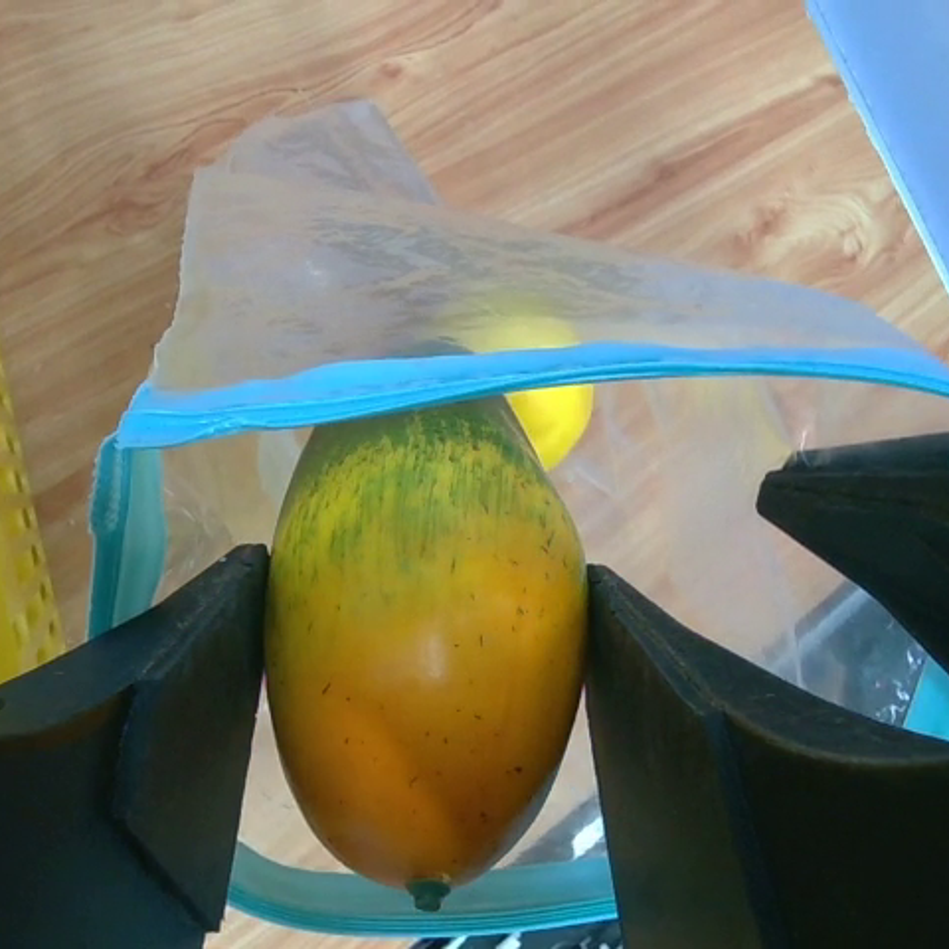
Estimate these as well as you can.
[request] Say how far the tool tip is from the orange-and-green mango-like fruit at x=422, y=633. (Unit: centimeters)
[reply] 4.0
